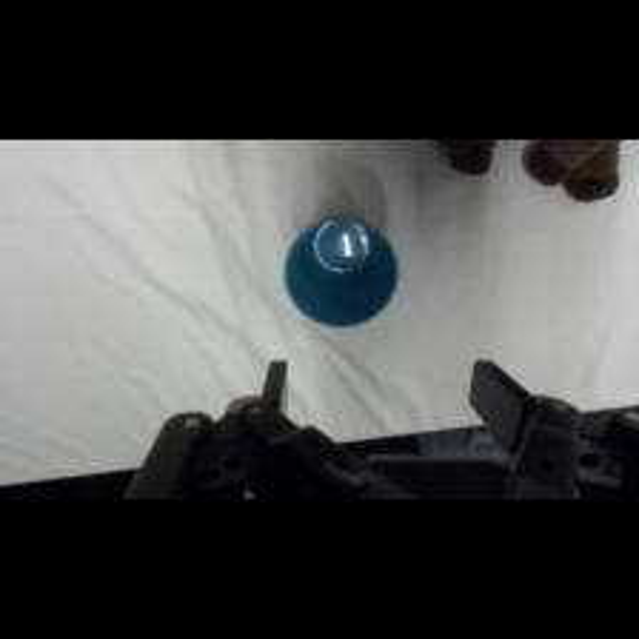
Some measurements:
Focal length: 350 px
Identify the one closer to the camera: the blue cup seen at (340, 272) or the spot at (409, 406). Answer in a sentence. Out of the blue cup seen at (340, 272) and the spot at (409, 406), closest to the camera is the blue cup seen at (340, 272).
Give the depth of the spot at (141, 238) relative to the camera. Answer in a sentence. The estimated depth of the spot at (141, 238) from the camera is 323 mm.
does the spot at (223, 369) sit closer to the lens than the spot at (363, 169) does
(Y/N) N
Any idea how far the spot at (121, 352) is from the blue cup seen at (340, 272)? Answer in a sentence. Between the spot at (121, 352) and the blue cup seen at (340, 272), the distance is 263 mm.
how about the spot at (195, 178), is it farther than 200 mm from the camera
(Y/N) Y
